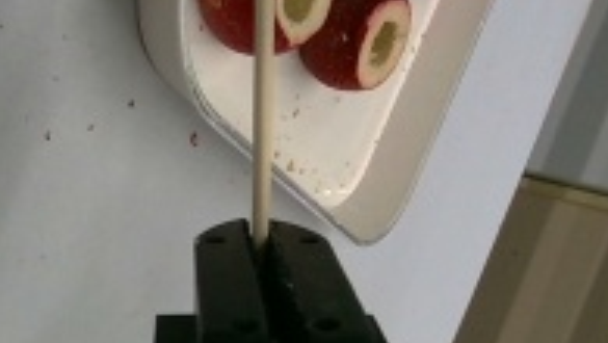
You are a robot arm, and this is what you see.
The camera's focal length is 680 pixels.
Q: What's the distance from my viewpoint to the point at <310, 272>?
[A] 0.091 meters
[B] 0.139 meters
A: A
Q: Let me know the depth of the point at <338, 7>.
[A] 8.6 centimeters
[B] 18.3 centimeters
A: B
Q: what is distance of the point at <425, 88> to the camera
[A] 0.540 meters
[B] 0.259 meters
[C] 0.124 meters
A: B
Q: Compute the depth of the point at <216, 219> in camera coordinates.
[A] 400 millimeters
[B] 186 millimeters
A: B
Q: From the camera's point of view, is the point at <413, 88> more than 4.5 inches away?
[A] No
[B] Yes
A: B
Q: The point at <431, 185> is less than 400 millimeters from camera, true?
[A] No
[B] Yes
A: B
